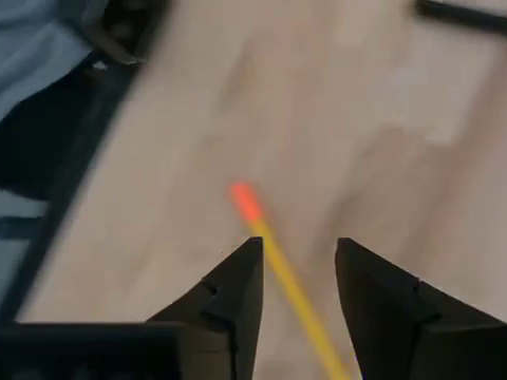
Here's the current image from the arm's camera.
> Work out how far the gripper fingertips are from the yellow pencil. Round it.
About 10 cm from the yellow pencil.
